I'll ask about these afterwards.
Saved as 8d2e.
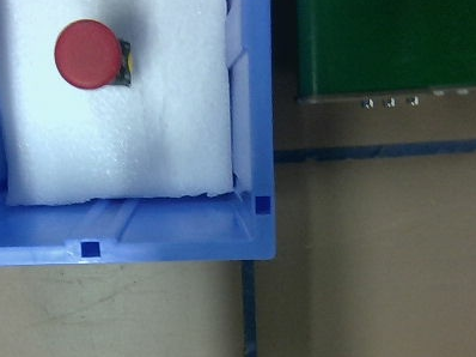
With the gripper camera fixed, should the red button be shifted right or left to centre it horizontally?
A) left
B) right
B
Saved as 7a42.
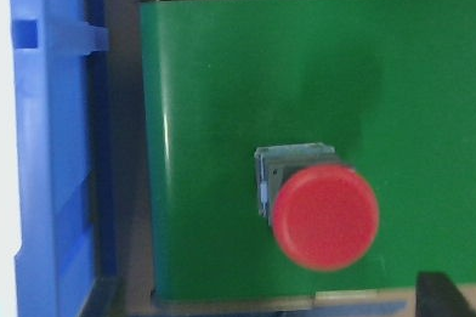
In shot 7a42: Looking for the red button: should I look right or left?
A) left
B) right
B
